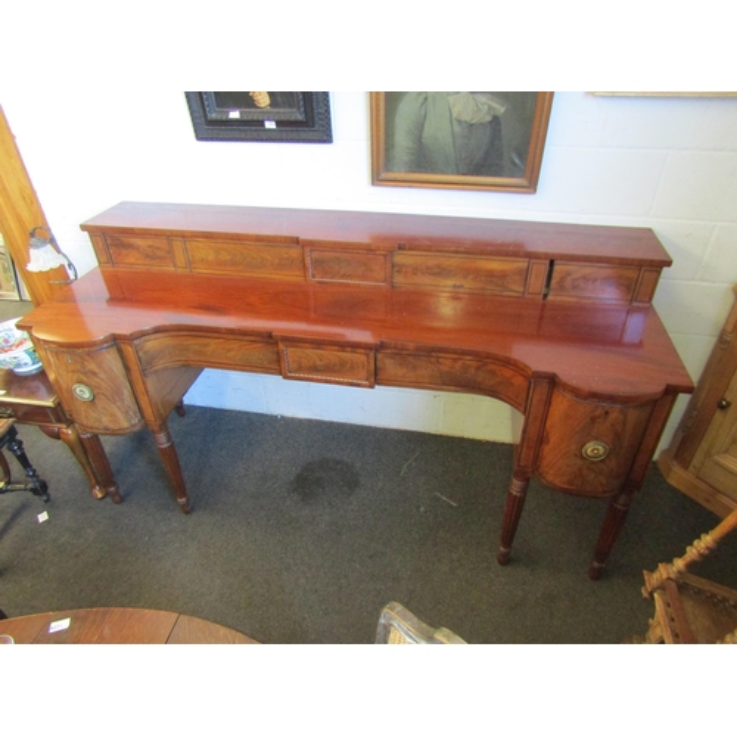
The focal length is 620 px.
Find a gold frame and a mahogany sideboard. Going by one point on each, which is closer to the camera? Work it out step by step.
Gold frame: pixel (459, 179), depth: about 202.5 cm
Mahogany sideboard: pixel (381, 326), depth: about 183.7 cm
Comparison: 183.7 < 202.5
Closer: mahogany sideboard
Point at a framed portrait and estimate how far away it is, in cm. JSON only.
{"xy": [459, 139], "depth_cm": 195.3}
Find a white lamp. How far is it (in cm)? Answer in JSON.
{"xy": [47, 255], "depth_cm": 213.3}
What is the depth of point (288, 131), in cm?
205.3
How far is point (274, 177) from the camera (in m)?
2.180
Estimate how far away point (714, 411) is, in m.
2.156
